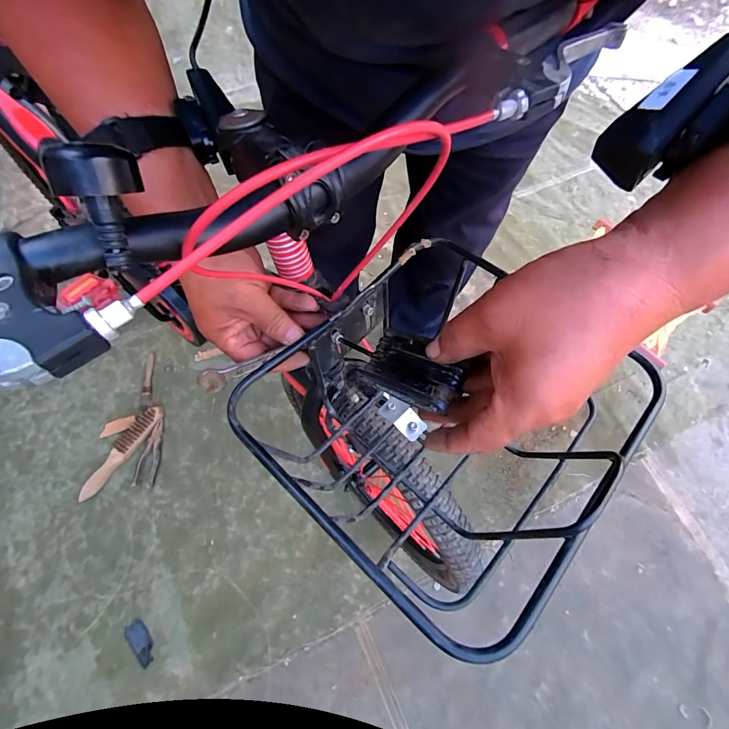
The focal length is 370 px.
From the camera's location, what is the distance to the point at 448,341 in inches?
8.60

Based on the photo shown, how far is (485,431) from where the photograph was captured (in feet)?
0.671

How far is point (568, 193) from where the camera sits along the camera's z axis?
50.93 inches

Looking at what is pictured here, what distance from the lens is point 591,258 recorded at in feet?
0.545

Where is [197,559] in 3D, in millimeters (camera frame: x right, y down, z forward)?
(-376, 440, 839)

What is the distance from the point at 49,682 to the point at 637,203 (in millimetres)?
2045

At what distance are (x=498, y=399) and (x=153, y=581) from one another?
0.947 m

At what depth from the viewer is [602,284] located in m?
0.160

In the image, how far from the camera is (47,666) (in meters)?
0.750

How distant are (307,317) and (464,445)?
0.186 m

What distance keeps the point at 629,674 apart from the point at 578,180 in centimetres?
141.0

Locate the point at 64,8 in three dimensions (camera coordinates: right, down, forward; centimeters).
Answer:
(-18.5, -22.0, 23.0)

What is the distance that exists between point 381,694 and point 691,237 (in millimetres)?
950

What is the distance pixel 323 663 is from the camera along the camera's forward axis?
781 mm

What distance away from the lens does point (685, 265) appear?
151 mm

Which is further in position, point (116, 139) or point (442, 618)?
point (442, 618)

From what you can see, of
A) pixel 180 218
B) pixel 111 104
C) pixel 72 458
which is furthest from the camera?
pixel 72 458

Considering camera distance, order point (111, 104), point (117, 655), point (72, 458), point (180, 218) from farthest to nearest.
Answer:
point (72, 458)
point (117, 655)
point (111, 104)
point (180, 218)

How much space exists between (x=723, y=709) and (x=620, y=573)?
0.924 feet

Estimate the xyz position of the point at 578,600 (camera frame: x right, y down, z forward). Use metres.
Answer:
(0.474, 0.522, 0.822)

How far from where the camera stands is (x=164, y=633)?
77.5 cm

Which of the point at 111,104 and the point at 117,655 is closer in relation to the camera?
the point at 111,104
